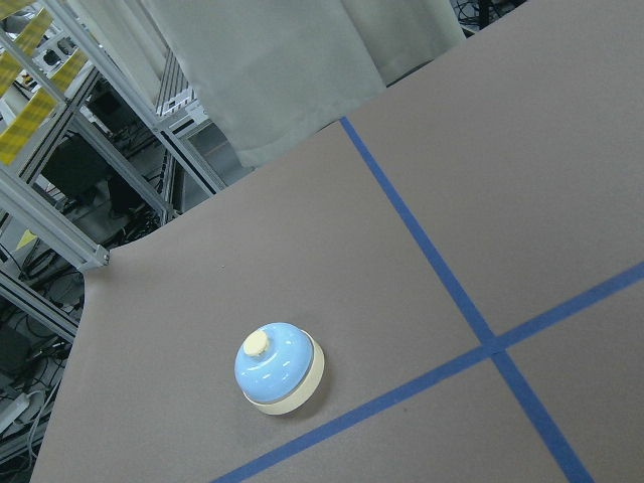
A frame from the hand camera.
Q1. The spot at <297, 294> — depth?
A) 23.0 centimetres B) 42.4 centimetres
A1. B

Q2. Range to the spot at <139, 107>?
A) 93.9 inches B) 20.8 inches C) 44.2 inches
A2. C

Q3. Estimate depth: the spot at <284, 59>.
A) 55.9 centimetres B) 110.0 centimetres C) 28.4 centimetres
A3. B

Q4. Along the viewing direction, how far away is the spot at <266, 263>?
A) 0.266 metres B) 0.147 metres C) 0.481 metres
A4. C

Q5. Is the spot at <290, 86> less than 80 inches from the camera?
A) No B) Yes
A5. B

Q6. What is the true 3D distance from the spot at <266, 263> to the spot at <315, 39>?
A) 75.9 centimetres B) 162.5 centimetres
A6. A

